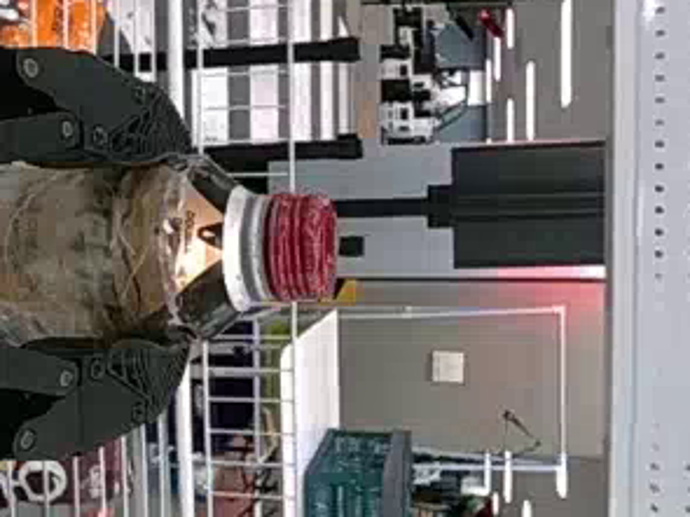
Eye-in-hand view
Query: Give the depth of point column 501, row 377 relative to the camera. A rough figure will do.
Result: 199 cm or so.
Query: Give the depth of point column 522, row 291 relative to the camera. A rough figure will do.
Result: 198 cm or so.
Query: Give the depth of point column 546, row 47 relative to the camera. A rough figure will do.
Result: 658 cm or so.
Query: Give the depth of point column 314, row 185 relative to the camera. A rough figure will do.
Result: 221 cm or so.
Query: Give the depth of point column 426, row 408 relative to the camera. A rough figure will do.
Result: 208 cm or so.
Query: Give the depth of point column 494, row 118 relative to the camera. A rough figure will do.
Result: 842 cm or so.
